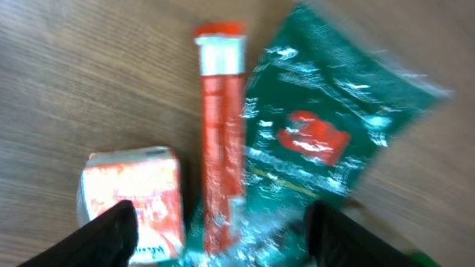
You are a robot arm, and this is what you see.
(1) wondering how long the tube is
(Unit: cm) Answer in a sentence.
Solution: The longest measurement of the tube is around 15.0 cm.
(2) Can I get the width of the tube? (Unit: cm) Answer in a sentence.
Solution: The tube has a width of 2.6 cm.
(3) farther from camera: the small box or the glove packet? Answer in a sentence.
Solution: Checking the small box against the glove packet, the farther from the camera turns out to be the glove packet.
